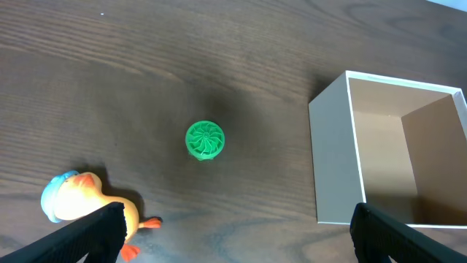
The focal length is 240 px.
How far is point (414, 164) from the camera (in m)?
0.391
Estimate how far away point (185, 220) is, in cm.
30.0
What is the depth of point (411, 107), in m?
0.385
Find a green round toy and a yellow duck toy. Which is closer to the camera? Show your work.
Green round toy: pixel (205, 139), depth ~ 30.9 cm
Yellow duck toy: pixel (71, 198), depth ~ 24.3 cm
Compare the depths: 24.3 < 30.9
Closer: yellow duck toy
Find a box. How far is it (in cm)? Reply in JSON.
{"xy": [388, 121], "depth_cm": 41.6}
